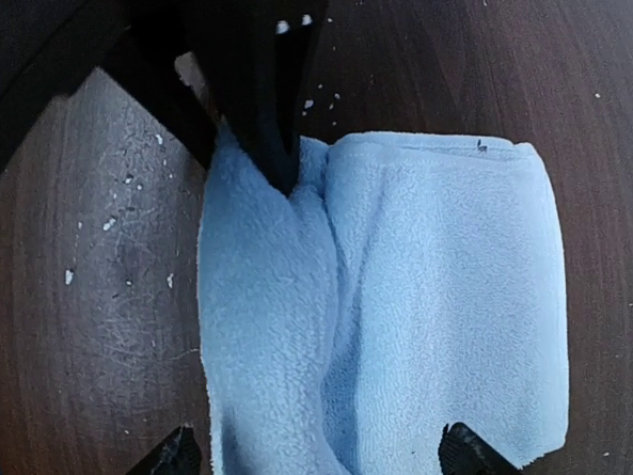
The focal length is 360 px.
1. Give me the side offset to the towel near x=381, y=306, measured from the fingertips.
Right by 25 millimetres
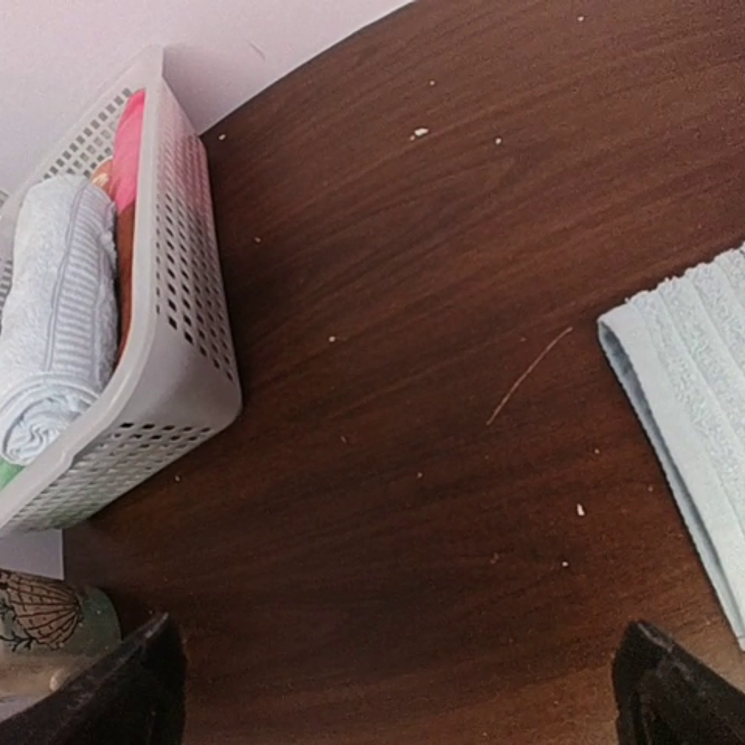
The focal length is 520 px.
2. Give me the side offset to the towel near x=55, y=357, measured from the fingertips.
Left by 154 millimetres
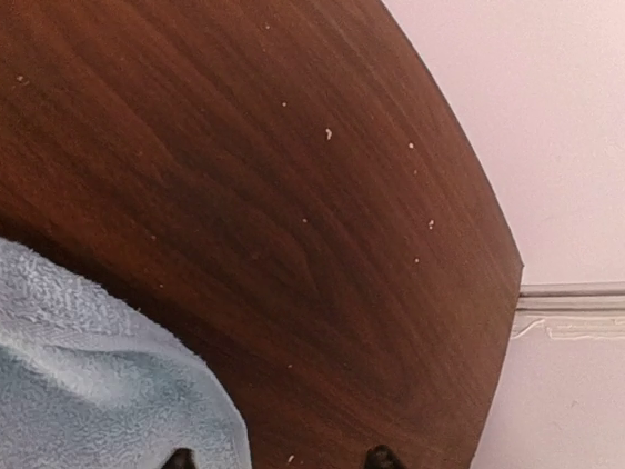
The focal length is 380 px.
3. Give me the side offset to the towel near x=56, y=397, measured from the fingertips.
Left by 76 millimetres
